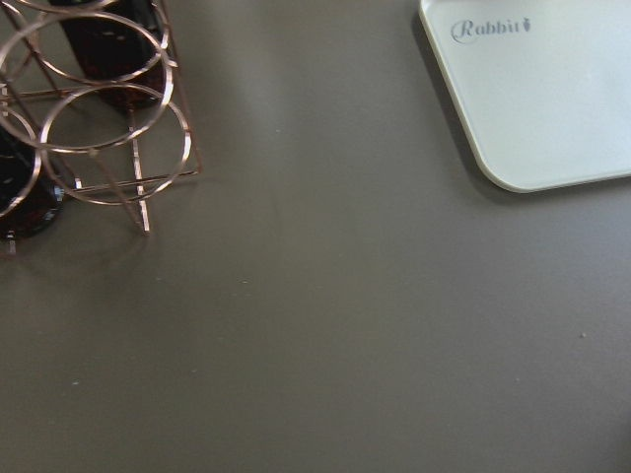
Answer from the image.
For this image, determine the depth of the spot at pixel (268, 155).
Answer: 14.3 in
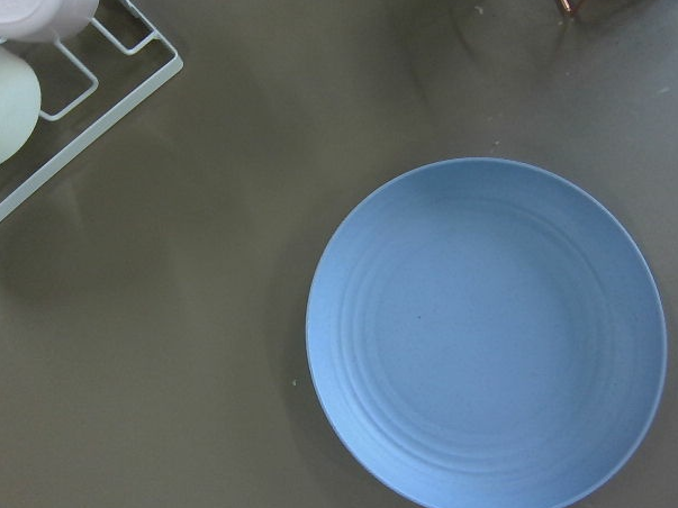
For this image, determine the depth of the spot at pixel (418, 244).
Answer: 14.2 in
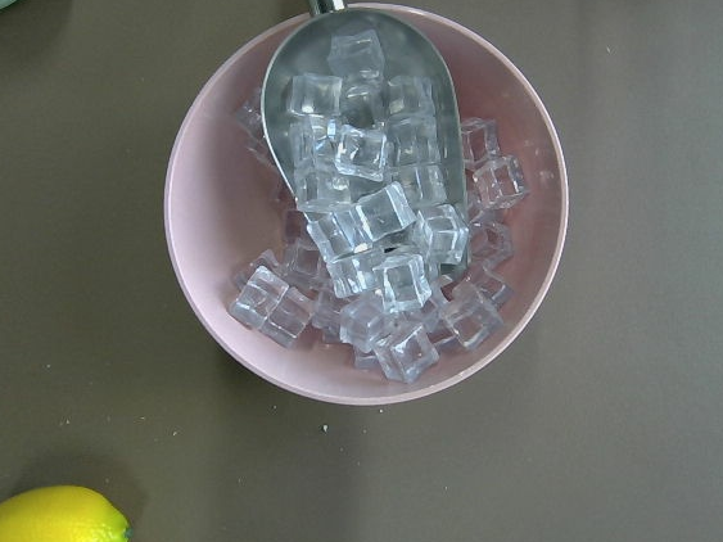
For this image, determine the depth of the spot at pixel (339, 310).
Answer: 12.6 in
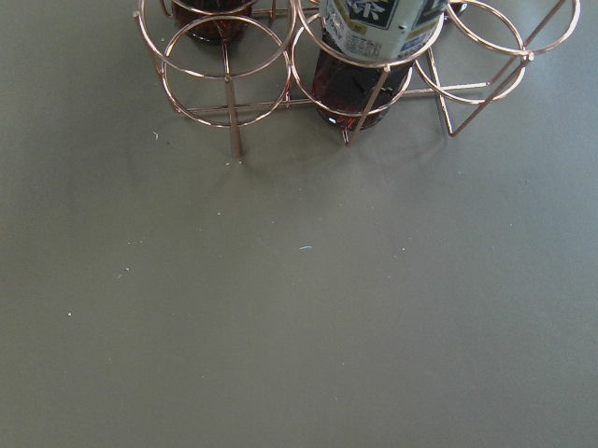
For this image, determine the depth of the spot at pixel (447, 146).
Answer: 14.4 in
